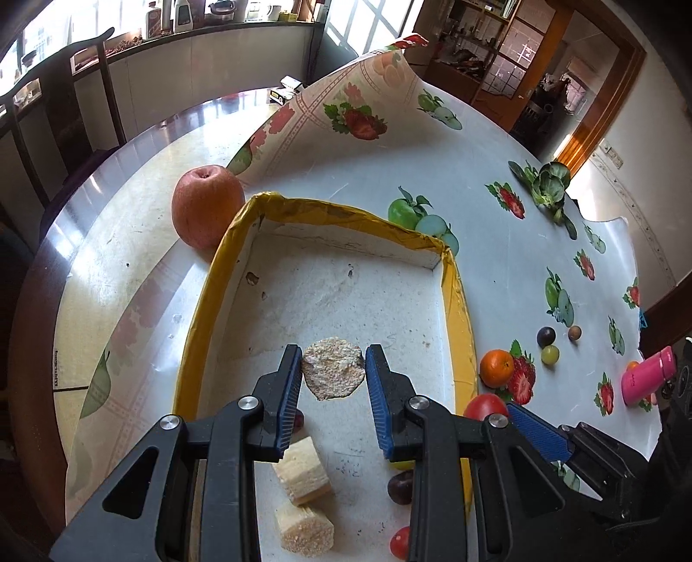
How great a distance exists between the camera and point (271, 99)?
46.5 cm

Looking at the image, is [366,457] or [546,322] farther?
[546,322]

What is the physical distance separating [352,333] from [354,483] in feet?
0.384

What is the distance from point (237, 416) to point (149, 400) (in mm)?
134

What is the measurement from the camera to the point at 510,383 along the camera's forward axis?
0.215 m

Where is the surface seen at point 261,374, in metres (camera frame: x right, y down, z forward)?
(-0.051, 0.063, 0.175)

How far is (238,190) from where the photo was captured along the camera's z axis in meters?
0.204

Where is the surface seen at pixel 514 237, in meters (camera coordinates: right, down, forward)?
(0.251, -0.064, 0.304)

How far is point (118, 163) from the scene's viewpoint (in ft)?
0.986

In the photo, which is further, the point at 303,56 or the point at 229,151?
the point at 303,56

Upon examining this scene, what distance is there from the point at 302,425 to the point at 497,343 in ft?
0.685

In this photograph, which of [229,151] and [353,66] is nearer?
[353,66]

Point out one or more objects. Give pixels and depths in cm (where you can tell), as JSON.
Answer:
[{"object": "pink bottle", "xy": [649, 375]}, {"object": "apple", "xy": [206, 205], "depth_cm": 18.4}]

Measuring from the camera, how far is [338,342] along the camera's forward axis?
0.124 meters

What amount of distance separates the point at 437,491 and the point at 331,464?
13.3cm

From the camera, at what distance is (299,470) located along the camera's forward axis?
12.1cm

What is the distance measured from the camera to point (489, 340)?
23.5 cm

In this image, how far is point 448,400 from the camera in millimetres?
186
